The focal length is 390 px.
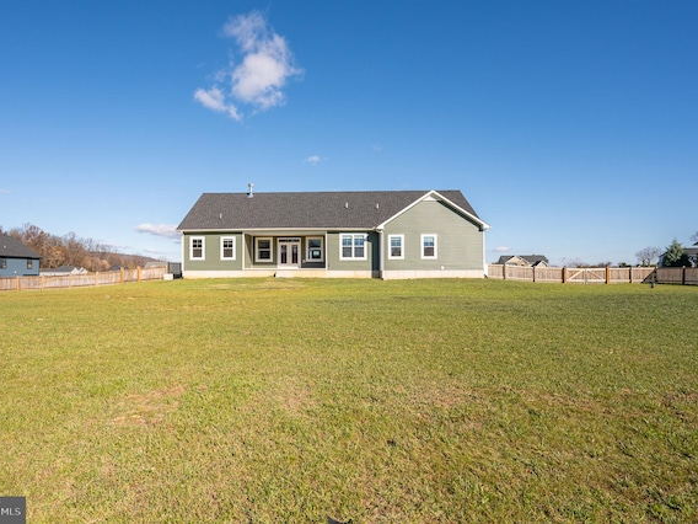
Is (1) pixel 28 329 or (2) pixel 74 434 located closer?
(2) pixel 74 434

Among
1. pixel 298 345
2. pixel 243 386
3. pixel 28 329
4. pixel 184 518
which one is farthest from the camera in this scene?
pixel 28 329

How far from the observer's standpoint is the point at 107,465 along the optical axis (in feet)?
9.68

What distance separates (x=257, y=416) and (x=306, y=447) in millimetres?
822

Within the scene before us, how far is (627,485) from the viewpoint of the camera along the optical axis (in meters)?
2.83

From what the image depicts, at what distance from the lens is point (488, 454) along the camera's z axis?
322 cm

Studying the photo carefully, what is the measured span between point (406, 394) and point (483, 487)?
1.80 meters

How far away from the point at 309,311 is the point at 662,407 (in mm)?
8572

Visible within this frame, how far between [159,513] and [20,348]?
6.31 metres

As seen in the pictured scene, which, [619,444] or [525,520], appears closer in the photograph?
[525,520]

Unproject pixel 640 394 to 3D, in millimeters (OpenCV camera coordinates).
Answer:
(3347, 1520, 4585)

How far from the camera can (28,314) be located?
11321 mm

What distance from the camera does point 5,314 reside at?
37.4 ft

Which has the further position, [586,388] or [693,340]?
[693,340]

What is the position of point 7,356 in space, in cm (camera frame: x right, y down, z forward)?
(-564, 155, 617)

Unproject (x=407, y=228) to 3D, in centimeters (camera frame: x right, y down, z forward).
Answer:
(387, -226, 2613)

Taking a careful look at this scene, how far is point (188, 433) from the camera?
348 cm

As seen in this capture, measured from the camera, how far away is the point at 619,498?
2.68m

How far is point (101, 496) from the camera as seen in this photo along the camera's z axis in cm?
258

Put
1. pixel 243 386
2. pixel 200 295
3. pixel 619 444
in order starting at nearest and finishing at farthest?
pixel 619 444 < pixel 243 386 < pixel 200 295

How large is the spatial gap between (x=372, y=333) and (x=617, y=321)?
623 cm

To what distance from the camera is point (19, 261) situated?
5122 centimetres

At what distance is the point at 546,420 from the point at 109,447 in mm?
4024
